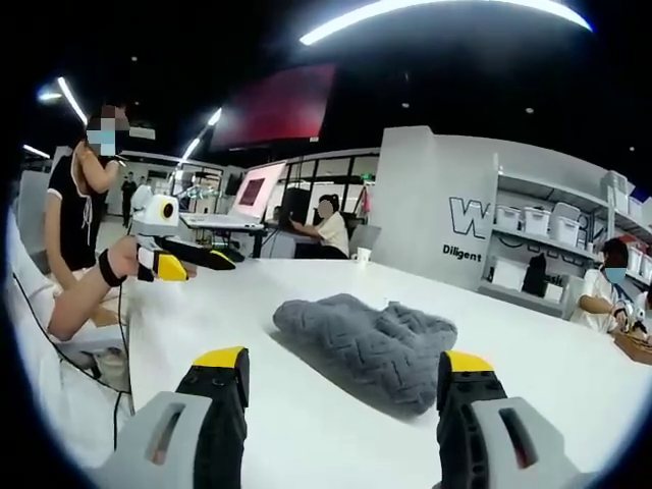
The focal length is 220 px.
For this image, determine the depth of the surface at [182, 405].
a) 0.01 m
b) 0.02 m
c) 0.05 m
c
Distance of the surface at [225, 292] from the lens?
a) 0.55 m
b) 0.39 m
b
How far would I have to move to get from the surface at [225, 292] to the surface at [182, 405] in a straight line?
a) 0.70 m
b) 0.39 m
b
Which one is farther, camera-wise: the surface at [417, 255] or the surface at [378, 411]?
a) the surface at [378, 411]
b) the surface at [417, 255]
b
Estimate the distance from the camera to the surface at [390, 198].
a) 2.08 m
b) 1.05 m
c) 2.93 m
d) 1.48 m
c
